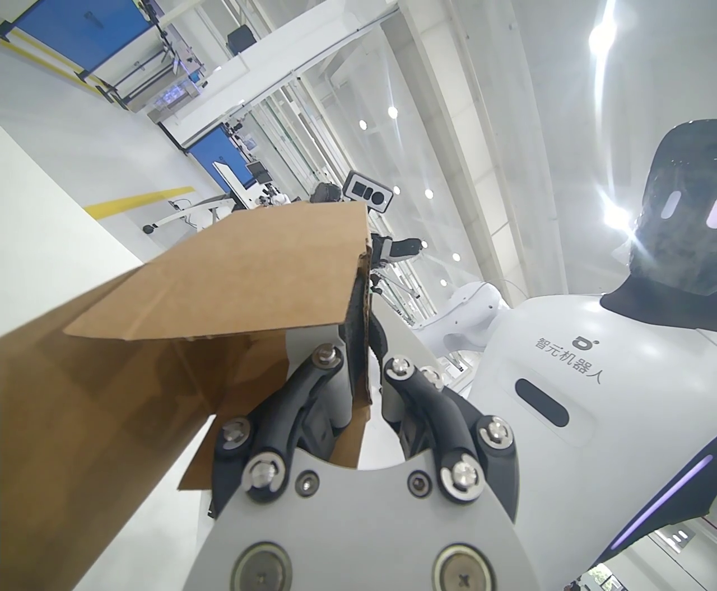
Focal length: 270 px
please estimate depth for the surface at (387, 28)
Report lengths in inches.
About 152.5 inches.

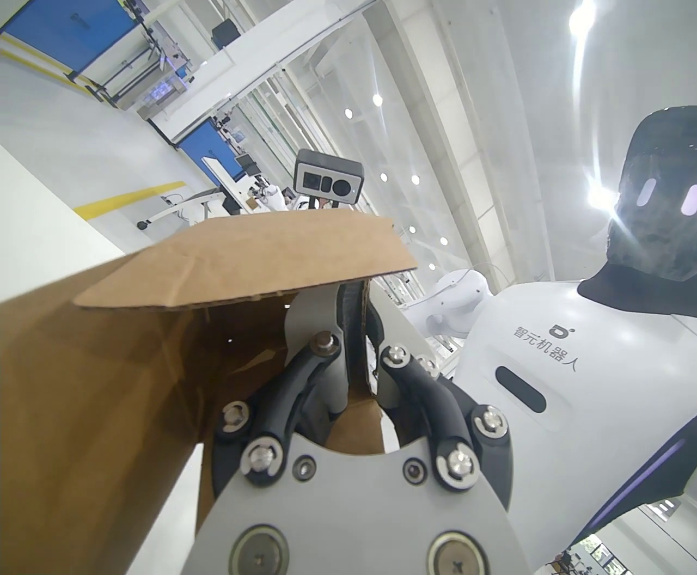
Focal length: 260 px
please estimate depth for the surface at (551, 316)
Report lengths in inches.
About 12.4 inches.

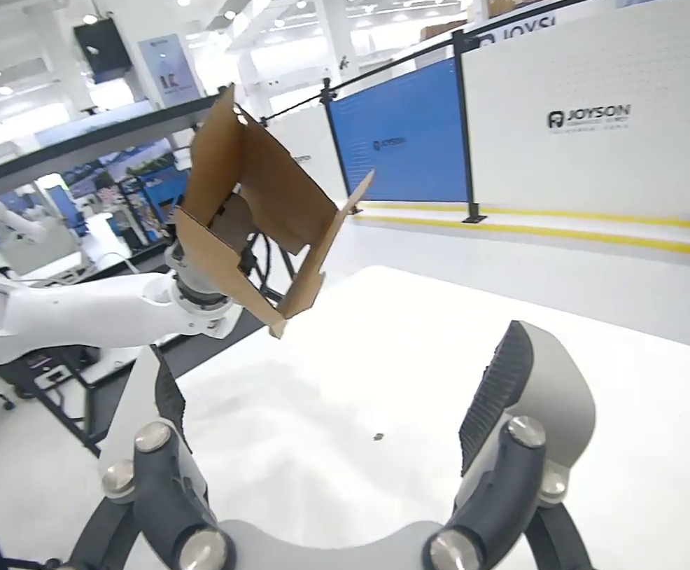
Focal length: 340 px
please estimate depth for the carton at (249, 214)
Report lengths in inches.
About 10.7 inches.

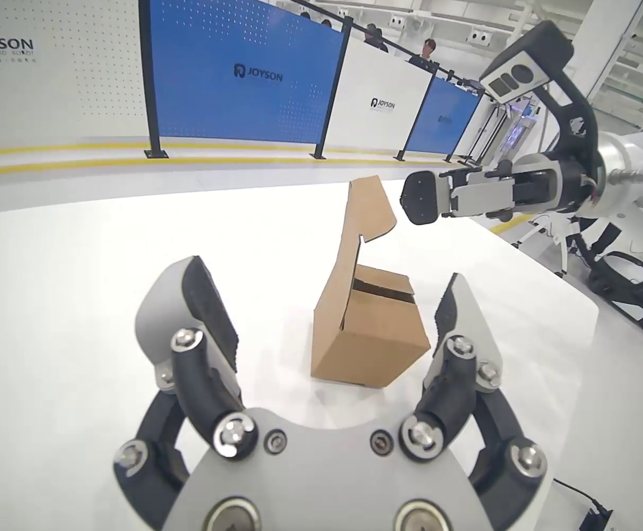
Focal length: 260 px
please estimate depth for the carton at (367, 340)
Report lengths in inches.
About 7.9 inches.

